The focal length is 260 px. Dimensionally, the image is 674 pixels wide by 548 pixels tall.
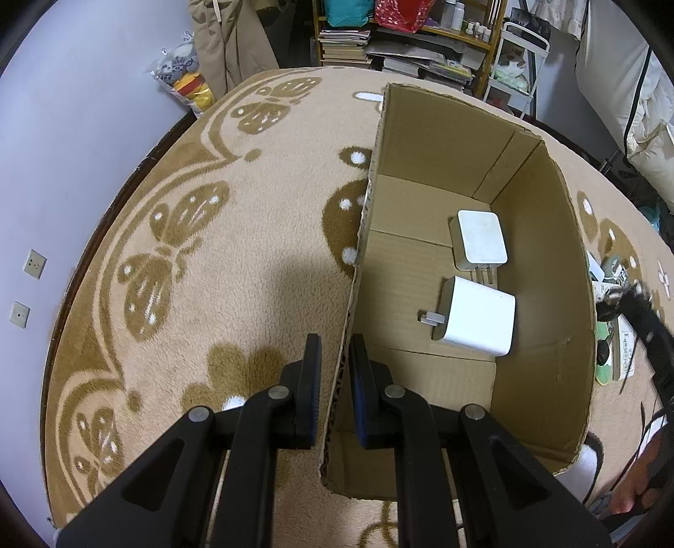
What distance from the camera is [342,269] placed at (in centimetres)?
21.7

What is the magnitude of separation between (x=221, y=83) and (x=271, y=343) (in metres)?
1.070

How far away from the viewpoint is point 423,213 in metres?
0.232

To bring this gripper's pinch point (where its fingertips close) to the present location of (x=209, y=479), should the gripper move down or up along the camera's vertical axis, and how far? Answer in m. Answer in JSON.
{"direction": "down", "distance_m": 0.022}

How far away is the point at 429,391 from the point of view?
179 mm

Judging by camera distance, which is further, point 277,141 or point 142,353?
point 277,141

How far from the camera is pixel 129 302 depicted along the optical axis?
220 millimetres

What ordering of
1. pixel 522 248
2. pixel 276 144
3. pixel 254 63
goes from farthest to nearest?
pixel 254 63 > pixel 276 144 > pixel 522 248

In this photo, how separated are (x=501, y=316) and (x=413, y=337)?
74 mm

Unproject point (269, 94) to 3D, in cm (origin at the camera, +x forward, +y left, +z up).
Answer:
(35.6, 10.9, 30.7)

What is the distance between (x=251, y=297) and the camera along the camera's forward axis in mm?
211

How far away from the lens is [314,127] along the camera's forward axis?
0.967 feet

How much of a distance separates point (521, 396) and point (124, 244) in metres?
0.438

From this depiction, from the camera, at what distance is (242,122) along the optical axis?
323 millimetres

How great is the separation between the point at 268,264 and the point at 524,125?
19.25 inches

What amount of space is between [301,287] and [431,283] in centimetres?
10.9

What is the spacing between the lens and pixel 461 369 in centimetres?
18.4

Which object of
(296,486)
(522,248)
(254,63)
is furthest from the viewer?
(254,63)

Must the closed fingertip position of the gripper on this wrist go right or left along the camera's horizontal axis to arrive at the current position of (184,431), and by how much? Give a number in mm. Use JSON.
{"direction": "left", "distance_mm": 42}

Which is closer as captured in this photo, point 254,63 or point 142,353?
point 142,353

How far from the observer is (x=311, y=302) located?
0.207 m

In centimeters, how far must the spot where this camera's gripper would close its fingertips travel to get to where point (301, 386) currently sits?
4.9

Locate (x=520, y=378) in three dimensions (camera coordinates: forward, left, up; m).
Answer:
(0.147, -0.140, -0.078)

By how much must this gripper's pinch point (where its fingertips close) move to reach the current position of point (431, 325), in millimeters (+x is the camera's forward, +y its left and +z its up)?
(60, -77, -4)

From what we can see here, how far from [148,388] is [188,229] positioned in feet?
0.557

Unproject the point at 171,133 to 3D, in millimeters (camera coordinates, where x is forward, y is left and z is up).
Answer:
(885, 741, 645)

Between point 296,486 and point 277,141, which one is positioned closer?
point 296,486
